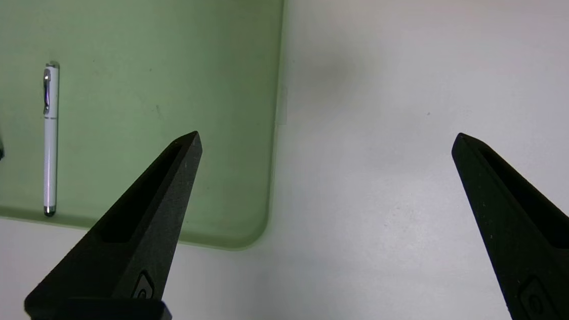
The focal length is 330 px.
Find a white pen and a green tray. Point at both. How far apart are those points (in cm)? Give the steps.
White pen: at (50, 78), depth ≈ 28.8 cm
Green tray: at (163, 41), depth ≈ 28.3 cm
Difference across the image ≈ 10.7 cm
Depth difference = 28.8 − 28.3 = 0.5 cm
Total distance = √(difference across the image² + depth difference²) = √(10.7² + 0.5²) = 10.7 cm
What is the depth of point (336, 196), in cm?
28.1
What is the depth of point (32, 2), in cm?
28.8
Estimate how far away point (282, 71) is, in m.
0.28
